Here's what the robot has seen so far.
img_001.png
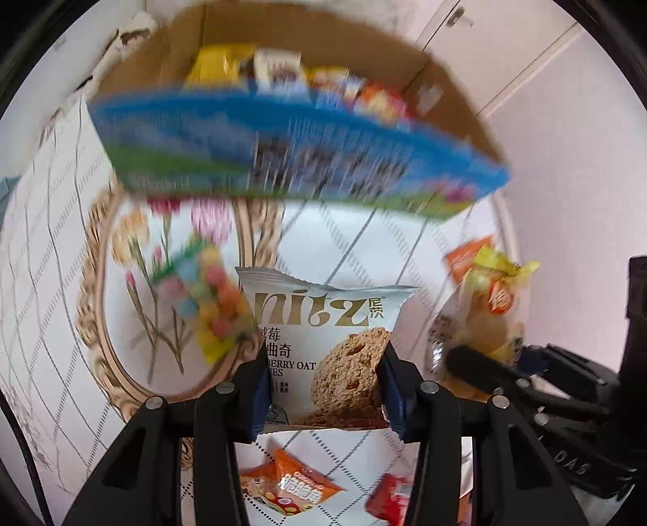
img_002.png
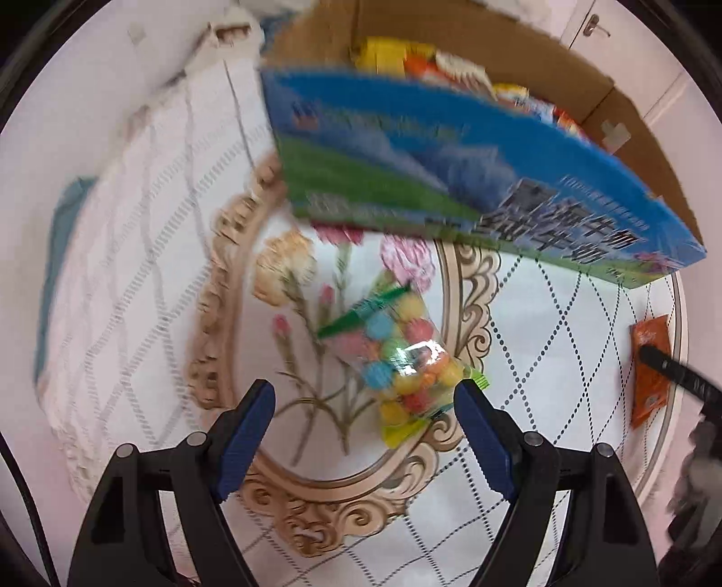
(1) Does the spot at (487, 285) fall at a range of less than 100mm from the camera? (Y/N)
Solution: N.
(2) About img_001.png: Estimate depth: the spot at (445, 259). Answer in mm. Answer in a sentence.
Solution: The distance between the lens and the spot at (445, 259) is 275mm.
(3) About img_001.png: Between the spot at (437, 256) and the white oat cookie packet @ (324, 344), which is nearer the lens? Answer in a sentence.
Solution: Looking at the white oat cookie packet @ (324, 344) and the spot at (437, 256), what sits nearer the lens is the white oat cookie packet @ (324, 344).
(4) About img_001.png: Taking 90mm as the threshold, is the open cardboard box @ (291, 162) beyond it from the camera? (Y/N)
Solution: Y.
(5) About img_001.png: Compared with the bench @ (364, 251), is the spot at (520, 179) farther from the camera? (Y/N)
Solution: Y.
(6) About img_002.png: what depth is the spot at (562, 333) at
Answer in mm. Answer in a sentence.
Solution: The range from the camera to the spot at (562, 333) is 196mm.
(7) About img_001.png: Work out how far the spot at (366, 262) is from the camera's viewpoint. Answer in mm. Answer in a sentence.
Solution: The depth at the spot at (366, 262) is 248mm.
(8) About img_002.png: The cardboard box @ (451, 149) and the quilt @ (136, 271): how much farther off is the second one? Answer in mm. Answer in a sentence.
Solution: Relative to the camera, the quilt @ (136, 271) is deeper than the cardboard box @ (451, 149) by 115mm.
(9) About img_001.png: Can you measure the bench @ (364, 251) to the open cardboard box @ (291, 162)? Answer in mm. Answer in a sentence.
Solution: The actual distance between the bench @ (364, 251) and the open cardboard box @ (291, 162) is close to 121mm.
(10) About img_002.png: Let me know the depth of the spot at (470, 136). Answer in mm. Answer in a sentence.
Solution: Looking through the camera, the spot at (470, 136) is about 88mm away.
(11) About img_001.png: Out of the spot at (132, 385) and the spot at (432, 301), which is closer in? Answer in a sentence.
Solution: When the spot at (132, 385) and the spot at (432, 301) are compared by distance to the camera, the closer is the spot at (132, 385).
